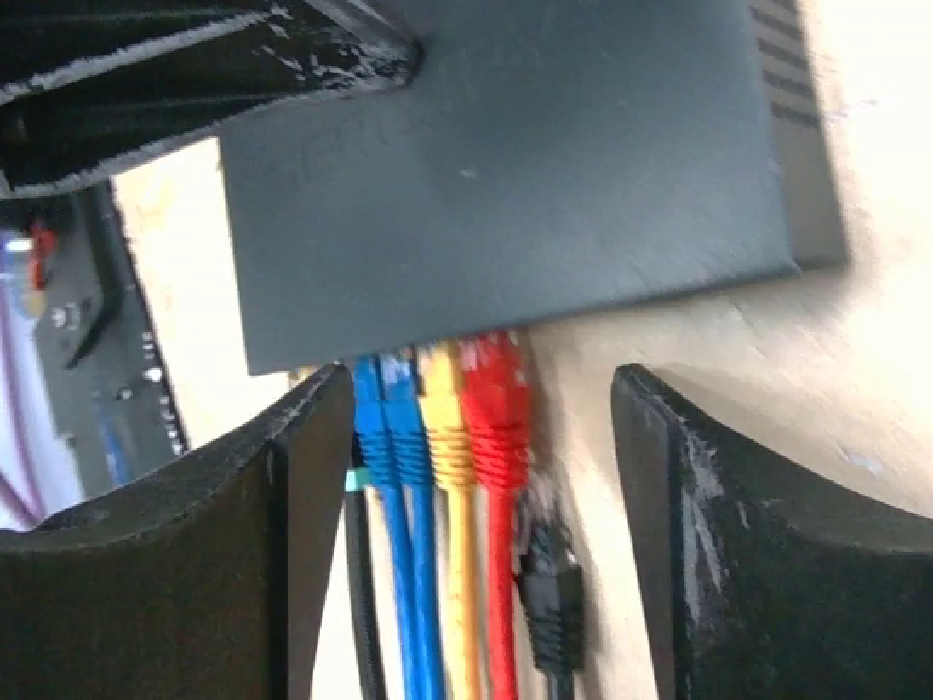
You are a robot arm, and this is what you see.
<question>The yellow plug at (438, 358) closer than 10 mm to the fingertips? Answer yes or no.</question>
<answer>No.</answer>
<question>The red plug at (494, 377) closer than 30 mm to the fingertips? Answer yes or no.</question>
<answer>Yes.</answer>
